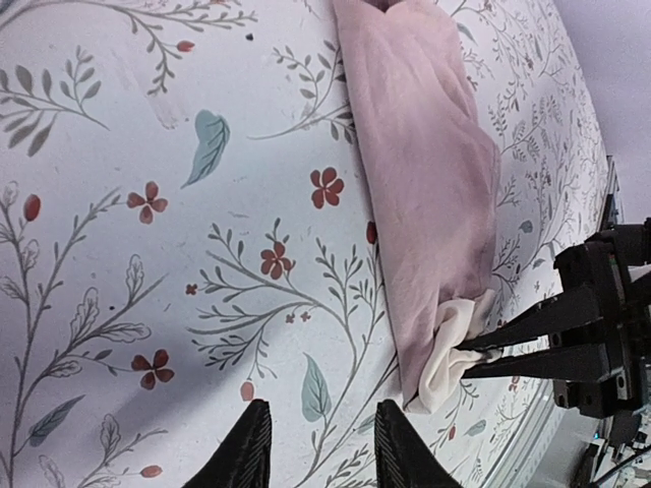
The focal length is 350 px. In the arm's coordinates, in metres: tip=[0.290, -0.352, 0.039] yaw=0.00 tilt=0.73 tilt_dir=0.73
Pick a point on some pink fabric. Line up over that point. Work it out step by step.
Pink fabric: pixel (430, 160)
Spot straight below the gripper: (271, 377)
Error right in the image ≈ 0.082 m
Error up in the image ≈ 0.092 m
Image right, in the arm's axes = (cos(yaw), sin(yaw)) = (cos(0.00), sin(0.00)) = (1.000, 0.000)
Image up, in the arm's axes = (-sin(yaw), cos(yaw)) = (0.000, 1.000)
Move = error right × image right + error up × image up = 0.082 × (1.000, 0.000) + 0.092 × (0.000, 1.000) = (0.082, 0.092) m
Goal = tip + move = (0.290, -0.352) + (0.082, 0.092) = (0.372, -0.260) m
Length of the move = √(0.082² + 0.092²) = 0.123 m
Lined up already (within 0.02 m)? 0.123 ≥ 0.02, so no
